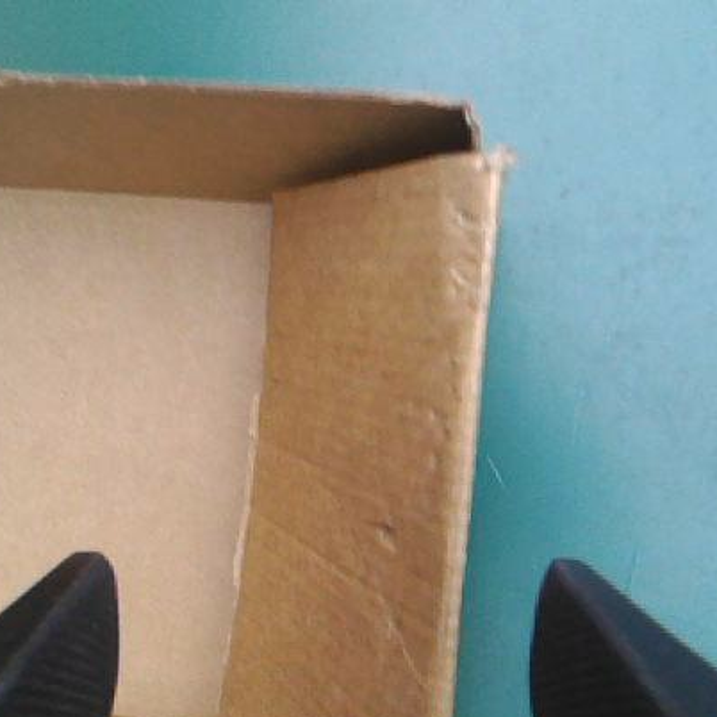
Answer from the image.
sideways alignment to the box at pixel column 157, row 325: Left 5.4cm.
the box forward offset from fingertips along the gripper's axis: 17.8cm.
